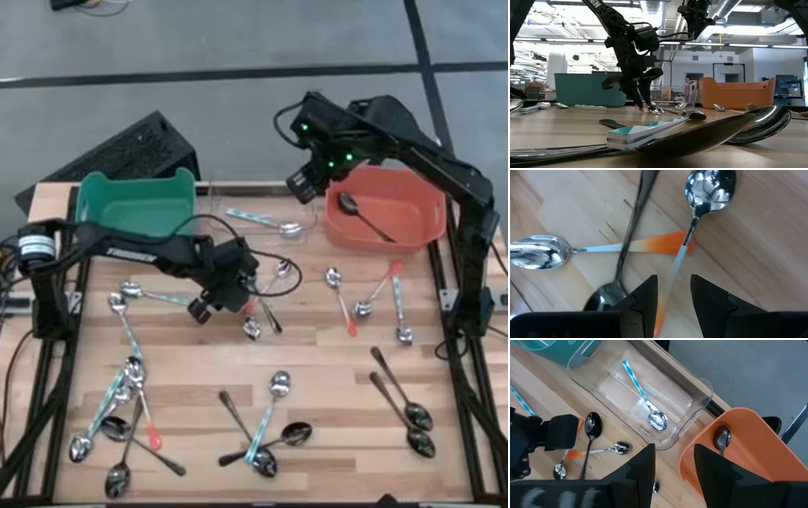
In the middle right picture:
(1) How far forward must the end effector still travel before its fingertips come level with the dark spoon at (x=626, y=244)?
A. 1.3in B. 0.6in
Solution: A. 1.3in
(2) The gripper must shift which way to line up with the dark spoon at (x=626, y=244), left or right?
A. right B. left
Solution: B. left
